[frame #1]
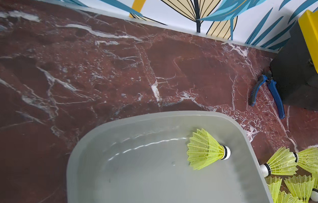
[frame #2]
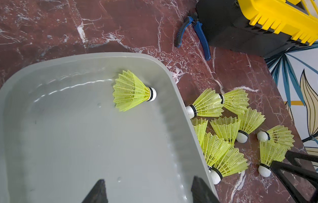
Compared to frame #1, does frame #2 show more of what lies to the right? Yes.
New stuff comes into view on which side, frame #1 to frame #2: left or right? Right.
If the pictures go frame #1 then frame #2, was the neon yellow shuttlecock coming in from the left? No.
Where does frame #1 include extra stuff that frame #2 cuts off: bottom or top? Top.
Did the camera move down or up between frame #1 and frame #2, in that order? Down.
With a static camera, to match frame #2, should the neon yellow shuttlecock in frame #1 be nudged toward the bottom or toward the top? Toward the top.
